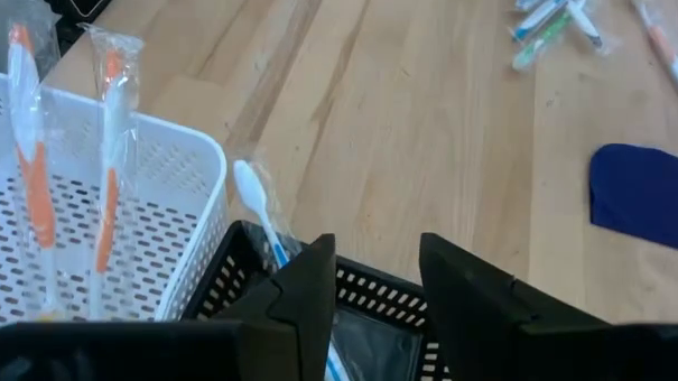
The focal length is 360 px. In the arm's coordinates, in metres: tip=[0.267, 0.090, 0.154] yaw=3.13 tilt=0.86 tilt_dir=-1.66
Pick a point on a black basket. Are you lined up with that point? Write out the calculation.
Black basket: pixel (375, 295)
Where the gripper would land if it went straight down: (335, 319)
Offset right in the image ≈ 0.023 m
Offset up in the image ≈ 0.011 m
Image right, in the arm's axes = (cos(yaw), sin(yaw)) = (cos(3.13), sin(3.13)) = (-1.000, 0.012)
Image up, in the arm's axes = (-sin(yaw), cos(yaw)) = (-0.012, -1.000)
Move = offset right · image right + offset up · image up = 0.023 · (-1.000, 0.012) + 0.011 · (-0.012, -1.000) = (-0.023, -0.011) m
Goal = tip + move = (0.267, 0.090) + (-0.023, -0.011) = (0.244, 0.079) m
Length of the move = √((-0.023)² + (-0.011)²) = 0.025 m
Lined up (within 0.02 m)? 0.025 ≥ 0.02, so no
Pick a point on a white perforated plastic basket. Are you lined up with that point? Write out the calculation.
White perforated plastic basket: pixel (178, 206)
Where the gripper would land if it went straight down: (335, 319)
Offset right in the image ≈ -0.116 m
Offset up in the image ≈ 0.075 m
Image right, in the arm's axes = (cos(yaw), sin(yaw)) = (cos(3.13), sin(3.13)) = (-1.000, 0.012)
Image up, in the arm's axes = (-sin(yaw), cos(yaw)) = (-0.012, -1.000)
Move = offset right · image right + offset up · image up = -0.116 · (-1.000, 0.012) + 0.075 · (-0.012, -1.000) = (0.115, -0.076) m
Goal = tip + move = (0.267, 0.090) + (0.115, -0.076) = (0.382, 0.014) m
Length of the move = √(0.115² + (-0.076)²) = 0.138 m
Lined up (within 0.02 m)? 0.138 ≥ 0.02, so no
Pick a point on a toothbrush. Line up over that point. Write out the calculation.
Toothbrush: pixel (251, 189)
Where the gripper would land if it went straight down: (335, 319)
Offset right in the image ≈ -0.055 m
Offset up in the image ≈ 0.060 m
Image right, in the arm's axes = (cos(yaw), sin(yaw)) = (cos(3.13), sin(3.13)) = (-1.000, 0.012)
Image up, in the arm's axes = (-sin(yaw), cos(yaw)) = (-0.012, -1.000)
Move = offset right · image right + offset up · image up = -0.055 · (-1.000, 0.012) + 0.060 · (-0.012, -1.000) = (0.054, -0.061) m
Goal = tip + move = (0.267, 0.090) + (0.054, -0.061) = (0.321, 0.029) m
Length of the move = √(0.054² + (-0.061)²) = 0.081 m
Lined up before the move (within 0.02 m)? 0.081 ≥ 0.02, so no
